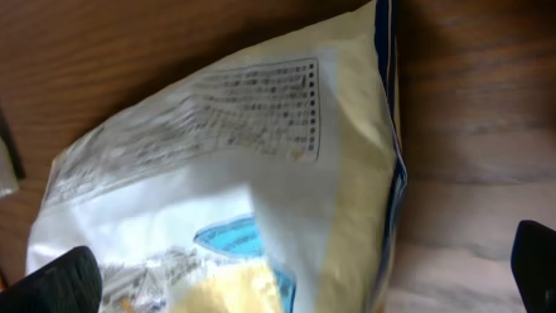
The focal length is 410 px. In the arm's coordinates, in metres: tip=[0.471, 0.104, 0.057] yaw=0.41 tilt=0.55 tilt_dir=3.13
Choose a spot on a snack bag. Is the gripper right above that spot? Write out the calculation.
Snack bag: at (226, 192)
Where the gripper would land: (329, 231)
Offset right in the image: about -0.038 m
Offset up in the image: about 0.003 m
Image right, in the arm's axes = (cos(yaw), sin(yaw)) = (cos(0.41), sin(0.41)) = (0.917, 0.399)
Image up, in the arm's axes = (-sin(yaw), cos(yaw)) = (-0.399, 0.917)
Move = offset right * image right + offset up * image up = -0.038 * (0.917, 0.399) + 0.003 * (-0.399, 0.917) = (-0.036, -0.012) m
Target = tip + move = (0.471, 0.104) + (-0.036, -0.012) = (0.435, 0.092) m
Distance to move = sqrt((-0.036)^2 + (-0.012)^2) = 0.038 m
Lined up (within 0.02 m)? 0.038 >= 0.02, so no
